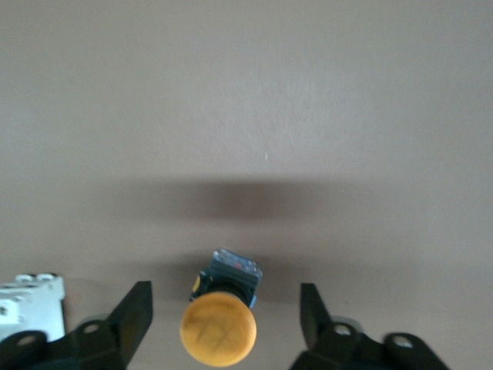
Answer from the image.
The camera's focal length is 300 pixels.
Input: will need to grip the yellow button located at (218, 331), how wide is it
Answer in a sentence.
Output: From the image, the width of the yellow button located at (218, 331) is estimated at 0.037 m.
